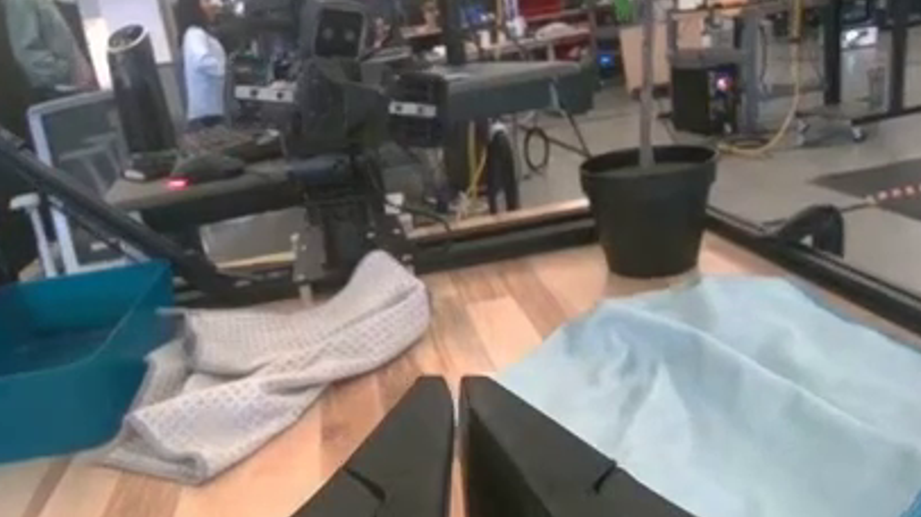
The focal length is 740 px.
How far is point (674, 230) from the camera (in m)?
0.63
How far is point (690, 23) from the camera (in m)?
4.83
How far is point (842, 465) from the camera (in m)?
0.35
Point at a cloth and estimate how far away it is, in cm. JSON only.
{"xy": [239, 384], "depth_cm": 52.2}
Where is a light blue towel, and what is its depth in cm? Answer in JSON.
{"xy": [824, 441], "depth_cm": 36.7}
